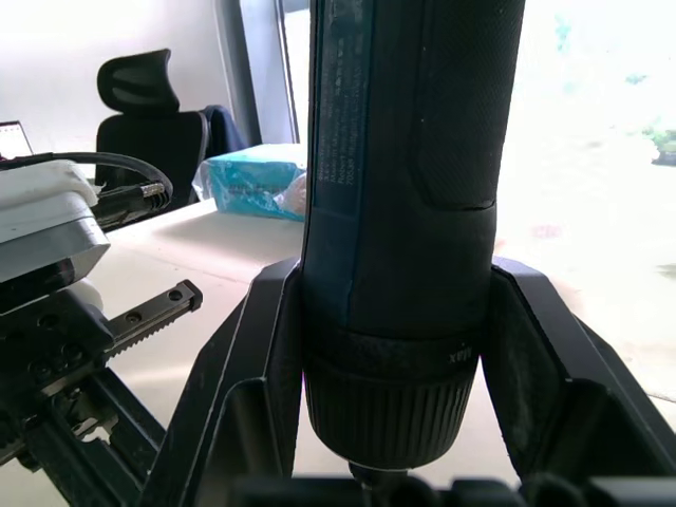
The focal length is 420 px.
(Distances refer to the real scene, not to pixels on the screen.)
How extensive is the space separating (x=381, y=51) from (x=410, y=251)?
0.031 metres

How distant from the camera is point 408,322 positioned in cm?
7.3

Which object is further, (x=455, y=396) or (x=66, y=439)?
(x=66, y=439)

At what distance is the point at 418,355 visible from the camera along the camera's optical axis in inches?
2.94

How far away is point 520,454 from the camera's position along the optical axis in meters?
0.068

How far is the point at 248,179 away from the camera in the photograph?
2.170 ft

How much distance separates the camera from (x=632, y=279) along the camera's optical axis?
13.66 inches

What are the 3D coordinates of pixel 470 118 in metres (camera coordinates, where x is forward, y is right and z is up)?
(0.064, 0.021, 0.021)

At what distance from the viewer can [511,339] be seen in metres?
0.071

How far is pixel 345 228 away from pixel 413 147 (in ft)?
0.057

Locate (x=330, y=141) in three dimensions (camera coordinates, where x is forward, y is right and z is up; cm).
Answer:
(6.9, -0.1, 1.8)

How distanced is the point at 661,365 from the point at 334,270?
0.878 feet

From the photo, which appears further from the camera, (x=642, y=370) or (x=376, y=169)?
(x=642, y=370)

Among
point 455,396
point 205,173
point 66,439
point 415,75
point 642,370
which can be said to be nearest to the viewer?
point 415,75

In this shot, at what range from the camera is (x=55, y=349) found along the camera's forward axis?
0.454ft

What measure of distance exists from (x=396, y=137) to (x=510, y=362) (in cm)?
4.3

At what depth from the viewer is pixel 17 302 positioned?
0.444 ft

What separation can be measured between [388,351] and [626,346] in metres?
0.267

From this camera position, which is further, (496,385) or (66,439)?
(66,439)

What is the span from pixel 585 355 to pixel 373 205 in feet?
0.129

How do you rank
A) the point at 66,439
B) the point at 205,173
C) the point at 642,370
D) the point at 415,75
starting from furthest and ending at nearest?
the point at 205,173, the point at 642,370, the point at 66,439, the point at 415,75

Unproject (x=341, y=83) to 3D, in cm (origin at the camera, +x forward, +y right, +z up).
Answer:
(6.5, 0.1, 2.6)

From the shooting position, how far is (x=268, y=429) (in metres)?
0.062
